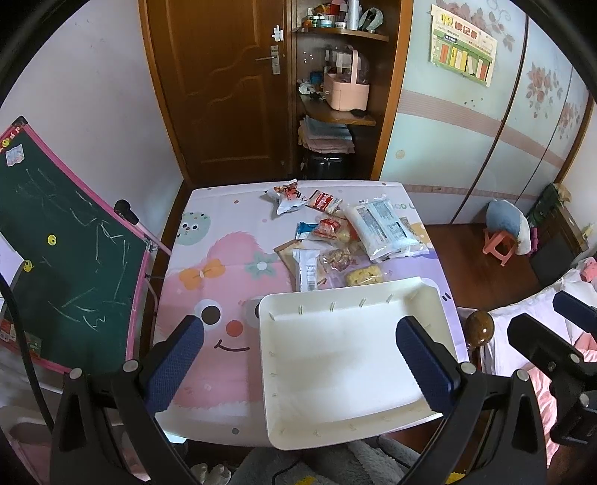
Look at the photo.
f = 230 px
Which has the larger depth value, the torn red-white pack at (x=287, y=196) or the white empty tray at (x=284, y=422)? The torn red-white pack.
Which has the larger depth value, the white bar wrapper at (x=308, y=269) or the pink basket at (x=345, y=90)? The pink basket.
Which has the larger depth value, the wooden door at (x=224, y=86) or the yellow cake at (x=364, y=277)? The wooden door.
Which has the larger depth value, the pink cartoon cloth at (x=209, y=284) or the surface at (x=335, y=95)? The surface at (x=335, y=95).
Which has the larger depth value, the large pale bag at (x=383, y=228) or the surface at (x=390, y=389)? The large pale bag at (x=383, y=228).
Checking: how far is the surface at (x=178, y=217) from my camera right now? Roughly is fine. Around 1.47 m.
